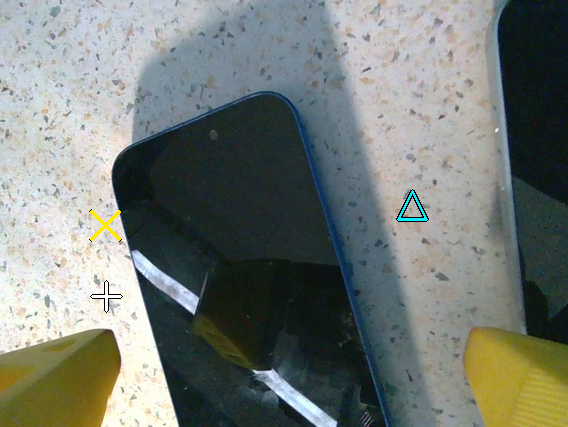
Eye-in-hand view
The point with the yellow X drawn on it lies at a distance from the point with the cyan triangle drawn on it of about 113 mm.
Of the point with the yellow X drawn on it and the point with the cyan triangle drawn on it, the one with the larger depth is the point with the yellow X drawn on it.
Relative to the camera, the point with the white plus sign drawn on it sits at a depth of 136 mm.
